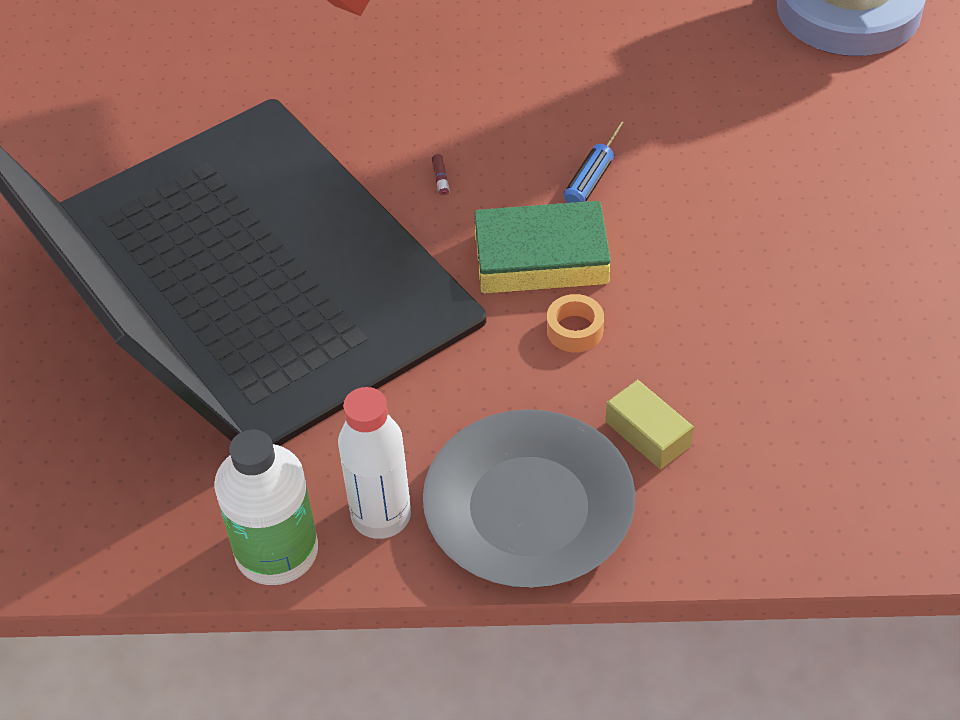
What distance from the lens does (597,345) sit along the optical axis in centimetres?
130.2

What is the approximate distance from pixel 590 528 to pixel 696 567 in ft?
0.275

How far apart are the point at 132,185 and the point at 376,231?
232 millimetres

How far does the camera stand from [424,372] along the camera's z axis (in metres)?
1.290

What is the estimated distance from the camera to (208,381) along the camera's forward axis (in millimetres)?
1276

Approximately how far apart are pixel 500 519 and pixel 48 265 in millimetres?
480

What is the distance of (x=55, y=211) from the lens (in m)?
1.300

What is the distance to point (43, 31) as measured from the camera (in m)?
1.574

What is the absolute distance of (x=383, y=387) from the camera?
1.282 metres

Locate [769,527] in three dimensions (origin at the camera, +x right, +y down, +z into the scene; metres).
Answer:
(0.219, 0.127, 1.188)

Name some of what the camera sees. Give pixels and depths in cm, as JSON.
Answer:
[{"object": "screwdriver", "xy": [590, 172], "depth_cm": 139.7}, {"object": "battery", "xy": [440, 175], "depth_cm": 141.7}]

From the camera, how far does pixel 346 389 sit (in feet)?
4.155

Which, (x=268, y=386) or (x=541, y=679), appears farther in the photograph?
(x=541, y=679)

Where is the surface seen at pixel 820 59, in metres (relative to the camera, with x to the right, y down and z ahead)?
(0.328, -0.290, 1.514)

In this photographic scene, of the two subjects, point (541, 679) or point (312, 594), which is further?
point (541, 679)

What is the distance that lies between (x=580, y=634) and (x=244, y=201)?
0.705m

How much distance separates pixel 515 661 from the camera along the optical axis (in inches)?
71.07

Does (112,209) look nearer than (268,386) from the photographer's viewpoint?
No
